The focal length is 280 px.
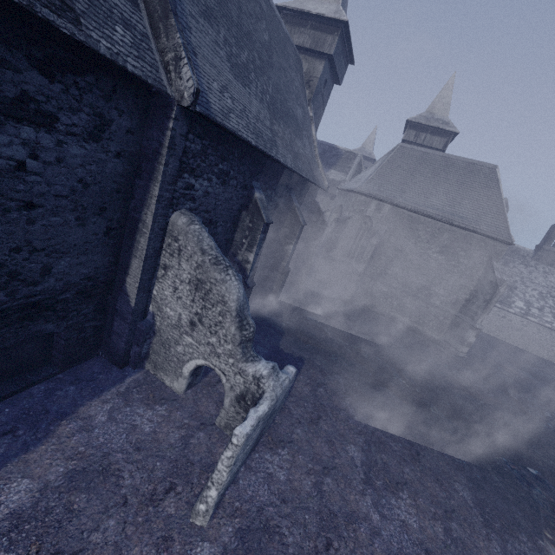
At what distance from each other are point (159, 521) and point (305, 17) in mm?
22339

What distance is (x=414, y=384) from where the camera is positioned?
12.8m

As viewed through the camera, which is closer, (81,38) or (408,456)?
(81,38)

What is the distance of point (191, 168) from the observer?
6902 millimetres

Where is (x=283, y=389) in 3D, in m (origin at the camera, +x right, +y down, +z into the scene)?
(0.14, 2.75, 6.79)

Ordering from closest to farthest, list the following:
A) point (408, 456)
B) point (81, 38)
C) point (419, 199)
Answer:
point (81, 38), point (408, 456), point (419, 199)

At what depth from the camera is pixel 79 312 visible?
6.69 meters

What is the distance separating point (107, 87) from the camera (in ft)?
16.6

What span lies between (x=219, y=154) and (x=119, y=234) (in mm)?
3379

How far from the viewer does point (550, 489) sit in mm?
9328

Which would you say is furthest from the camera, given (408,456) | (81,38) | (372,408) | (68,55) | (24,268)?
(372,408)

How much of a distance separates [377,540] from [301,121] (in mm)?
16709

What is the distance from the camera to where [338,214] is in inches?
898

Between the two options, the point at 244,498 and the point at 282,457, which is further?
the point at 282,457

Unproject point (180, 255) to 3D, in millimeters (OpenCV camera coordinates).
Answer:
(-2431, -556, 6977)

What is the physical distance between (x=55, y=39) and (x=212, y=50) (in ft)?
13.3

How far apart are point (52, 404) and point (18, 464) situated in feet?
4.48

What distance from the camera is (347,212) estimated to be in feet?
69.6

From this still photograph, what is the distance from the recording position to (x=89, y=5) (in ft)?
14.1

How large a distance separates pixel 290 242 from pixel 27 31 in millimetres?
11220

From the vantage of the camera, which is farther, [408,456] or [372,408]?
[372,408]

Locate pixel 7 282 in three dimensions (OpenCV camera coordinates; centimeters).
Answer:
(-484, 9, 497)

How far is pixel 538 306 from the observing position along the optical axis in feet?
86.7
